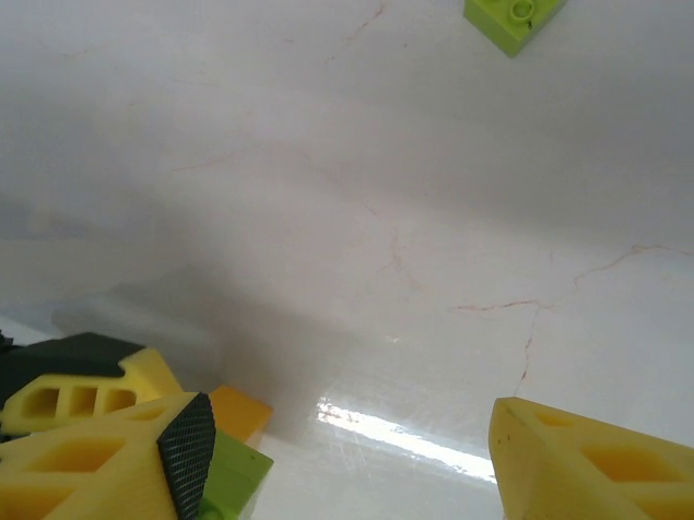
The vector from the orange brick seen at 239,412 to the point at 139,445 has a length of 15.6 cm.
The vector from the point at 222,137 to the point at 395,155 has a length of 9.3 cm.
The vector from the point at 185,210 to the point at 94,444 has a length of 18.0 cm.
